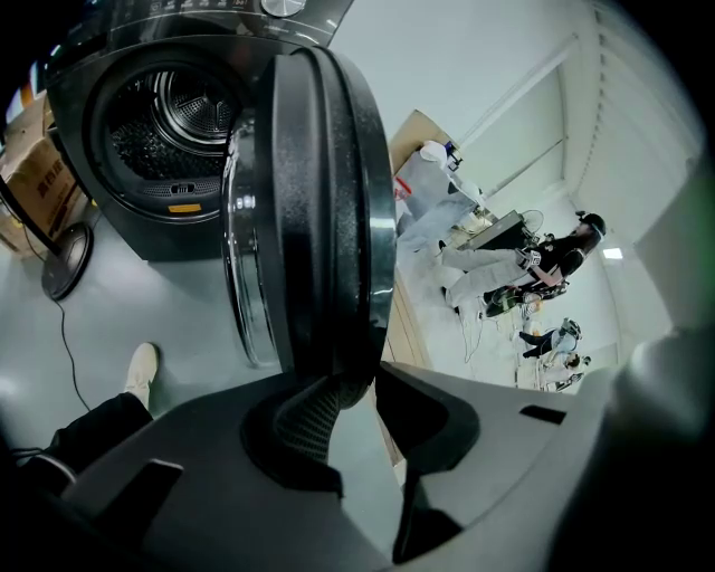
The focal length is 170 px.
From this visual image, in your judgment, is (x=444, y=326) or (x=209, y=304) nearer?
(x=209, y=304)

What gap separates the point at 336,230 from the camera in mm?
67

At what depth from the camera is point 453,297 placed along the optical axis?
5.515 feet

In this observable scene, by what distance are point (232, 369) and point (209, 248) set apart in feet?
1.50

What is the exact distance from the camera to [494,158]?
1486 millimetres

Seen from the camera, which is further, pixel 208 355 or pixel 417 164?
pixel 417 164

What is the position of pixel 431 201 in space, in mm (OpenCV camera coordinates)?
(520, -574, 1050)

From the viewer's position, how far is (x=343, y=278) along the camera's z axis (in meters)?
0.07

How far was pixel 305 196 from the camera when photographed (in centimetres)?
6.2

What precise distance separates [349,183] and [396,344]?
1057 mm

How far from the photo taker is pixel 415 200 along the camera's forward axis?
1.16 metres

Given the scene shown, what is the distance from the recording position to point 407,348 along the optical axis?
106.8 centimetres

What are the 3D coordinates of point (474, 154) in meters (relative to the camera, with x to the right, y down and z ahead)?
(1.342, -1.485, 1.414)

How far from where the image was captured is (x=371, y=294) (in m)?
0.07

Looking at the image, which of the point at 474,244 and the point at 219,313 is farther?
the point at 474,244

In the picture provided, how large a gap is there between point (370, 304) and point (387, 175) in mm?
57

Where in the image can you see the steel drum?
(168, 117)

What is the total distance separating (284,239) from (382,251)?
4.2 centimetres
